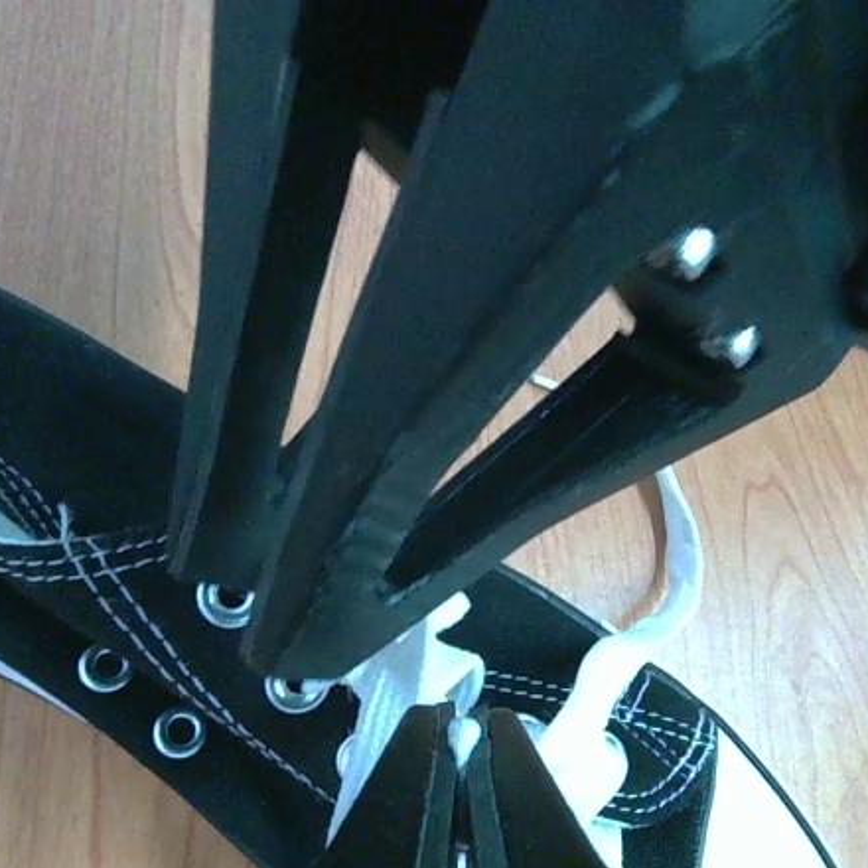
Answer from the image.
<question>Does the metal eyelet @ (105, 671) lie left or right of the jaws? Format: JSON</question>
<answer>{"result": "left"}</answer>
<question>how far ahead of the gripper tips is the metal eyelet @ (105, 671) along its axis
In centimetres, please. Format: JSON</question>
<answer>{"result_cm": 3.1}</answer>
